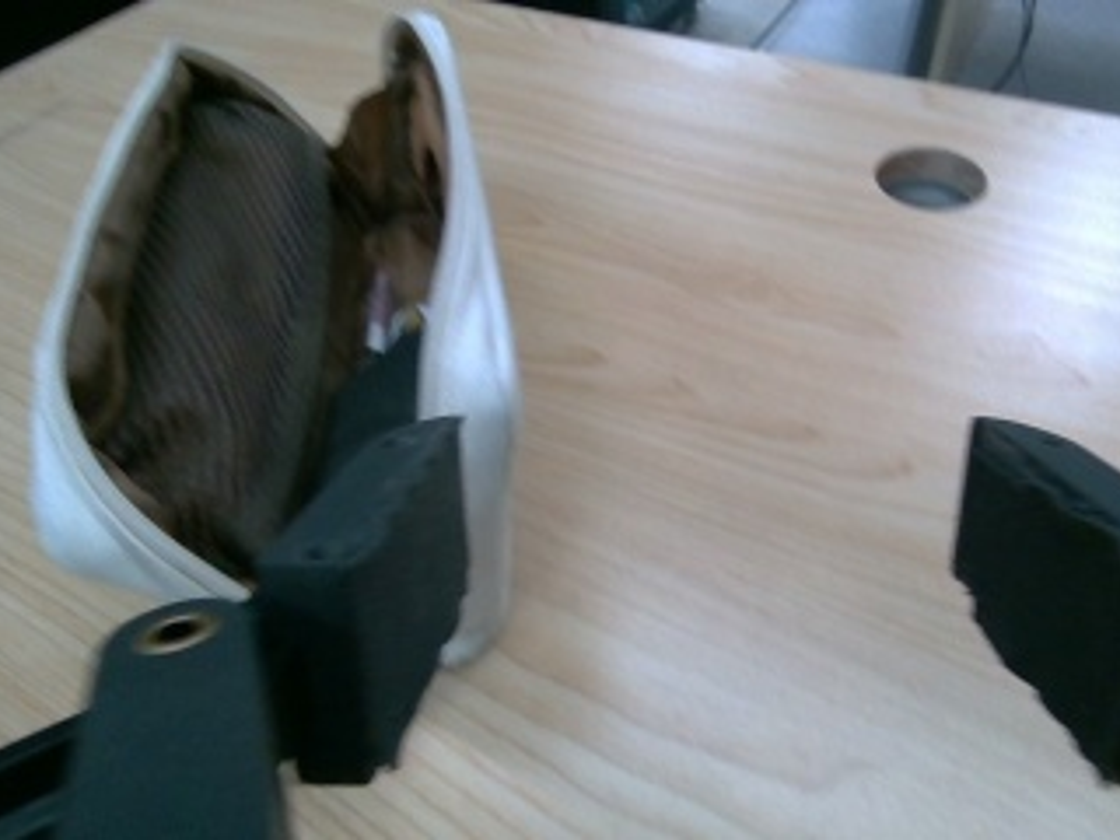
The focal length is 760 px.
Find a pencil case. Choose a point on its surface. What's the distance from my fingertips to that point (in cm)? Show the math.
Where the fingertips would meet: at (709, 463), depth ≈ 11.2 cm
Pencil case: at (278, 295), depth ≈ 22.3 cm
Ahead = object depth - fingertip depth = 22.3 - 11.2 = 11.1 cm
Right of the fingertips ≈ -11.8 cm
Down from the fingertips ≈ -4.3 cm
Distance = √(ahead² + right² + down²) = √(11.1² + (-11.8)² + (-4.3)²) = 16.8 cm
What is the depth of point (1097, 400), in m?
0.264
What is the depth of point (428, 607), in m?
0.081
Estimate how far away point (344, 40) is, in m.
0.477
